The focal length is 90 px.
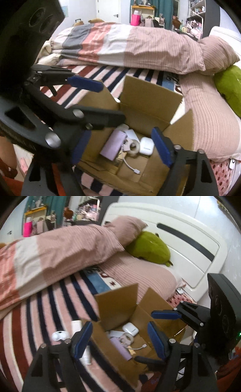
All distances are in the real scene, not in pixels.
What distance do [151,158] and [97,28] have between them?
0.792 m

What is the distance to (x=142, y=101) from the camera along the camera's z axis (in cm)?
19.7

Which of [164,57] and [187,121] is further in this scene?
[164,57]

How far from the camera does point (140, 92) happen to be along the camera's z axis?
18.9 cm

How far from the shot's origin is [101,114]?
0.267 feet

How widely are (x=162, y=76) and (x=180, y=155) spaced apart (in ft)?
1.634

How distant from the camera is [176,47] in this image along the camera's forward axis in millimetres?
327

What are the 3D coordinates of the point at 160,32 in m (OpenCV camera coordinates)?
(0.235, -0.411, 0.384)

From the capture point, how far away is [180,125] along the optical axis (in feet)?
0.462

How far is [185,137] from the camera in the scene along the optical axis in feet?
0.358

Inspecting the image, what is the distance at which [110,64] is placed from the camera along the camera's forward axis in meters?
0.506

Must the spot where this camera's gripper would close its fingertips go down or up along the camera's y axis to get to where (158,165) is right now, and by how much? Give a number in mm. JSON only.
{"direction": "down", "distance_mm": 86}

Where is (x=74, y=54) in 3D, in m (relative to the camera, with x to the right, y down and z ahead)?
(-0.313, -0.334, 0.528)

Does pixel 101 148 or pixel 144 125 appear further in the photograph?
pixel 144 125

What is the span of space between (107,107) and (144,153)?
15.8 centimetres

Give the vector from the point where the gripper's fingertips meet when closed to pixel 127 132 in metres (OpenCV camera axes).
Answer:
(0.022, 0.050, 0.132)

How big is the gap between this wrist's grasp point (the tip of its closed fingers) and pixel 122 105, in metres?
0.098

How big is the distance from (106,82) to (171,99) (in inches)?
13.31

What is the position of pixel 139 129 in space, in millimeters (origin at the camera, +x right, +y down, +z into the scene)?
(58, 79, 263)

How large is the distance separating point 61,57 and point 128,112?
696 mm

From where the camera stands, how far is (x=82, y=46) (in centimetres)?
50.2

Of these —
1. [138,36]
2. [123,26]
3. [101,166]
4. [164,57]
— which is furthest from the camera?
[123,26]

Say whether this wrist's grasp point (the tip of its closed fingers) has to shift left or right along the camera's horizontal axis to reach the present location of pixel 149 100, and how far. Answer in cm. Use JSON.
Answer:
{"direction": "right", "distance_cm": 6.1}

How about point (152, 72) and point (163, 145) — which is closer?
point (163, 145)

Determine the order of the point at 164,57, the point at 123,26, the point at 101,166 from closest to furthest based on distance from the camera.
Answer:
1. the point at 101,166
2. the point at 164,57
3. the point at 123,26

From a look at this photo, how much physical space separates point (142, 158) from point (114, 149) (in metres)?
0.085

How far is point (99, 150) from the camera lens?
20.8 centimetres
